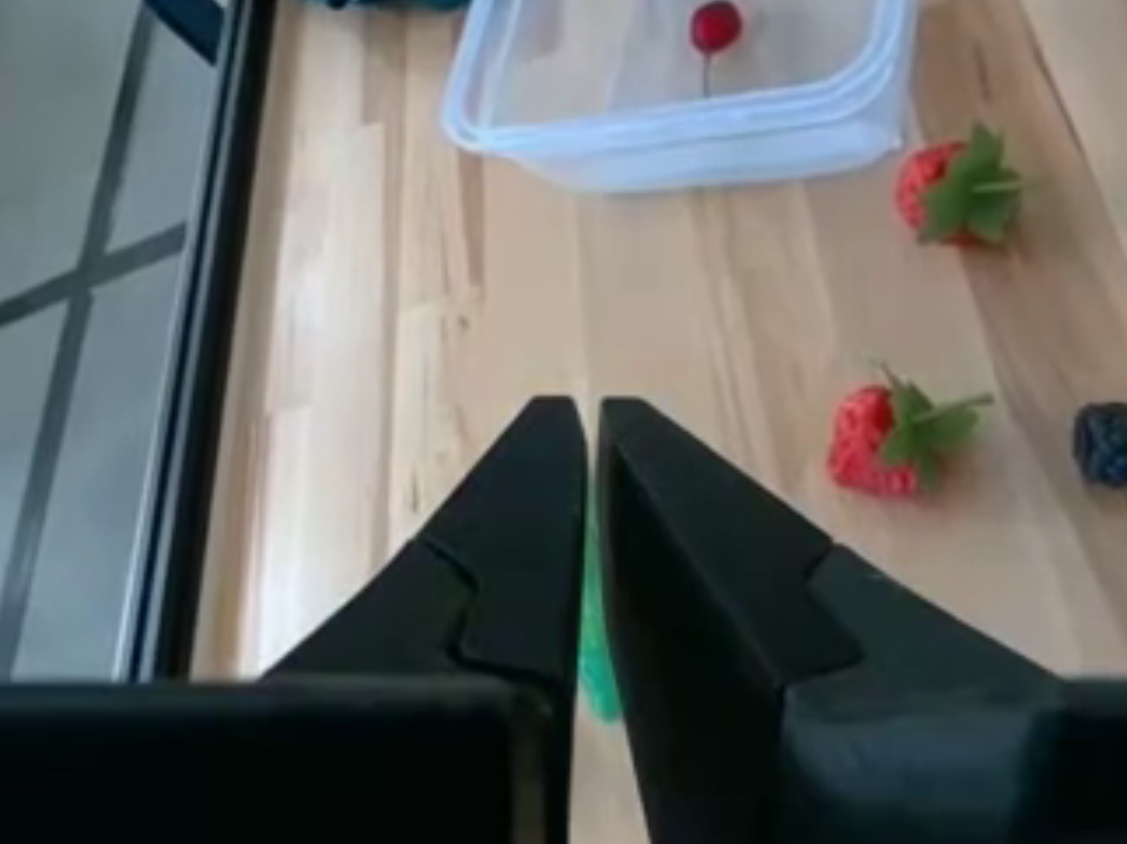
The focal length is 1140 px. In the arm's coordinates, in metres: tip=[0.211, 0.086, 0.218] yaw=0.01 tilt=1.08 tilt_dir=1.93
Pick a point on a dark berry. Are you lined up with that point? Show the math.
Dark berry: pixel (1125, 443)
Going straight down, the gripper lands at: (1084, 825)
Gap right in the image ≈ 0.038 m
Gap up in the image ≈ 0.083 m
Image right, in the arm's axes = (cos(yaw), sin(yaw)) = (cos(0.01), sin(0.01)) = (1.000, 0.010)
Image up, in the arm's axes = (-sin(yaw), cos(yaw)) = (-0.010, 1.000)
Move = gap right * image right + gap up * image up = 0.038 * (1.000, 0.010) + 0.083 * (-0.010, 1.000) = (0.037, 0.083) m
Target = tip + move = (0.211, 0.086) + (0.037, 0.083) = (0.248, 0.169) m
Length of the move = sqrt(0.037^2 + 0.083^2) = 0.091 m
Lined up (within 0.02 m)? 0.091 >= 0.02, so no
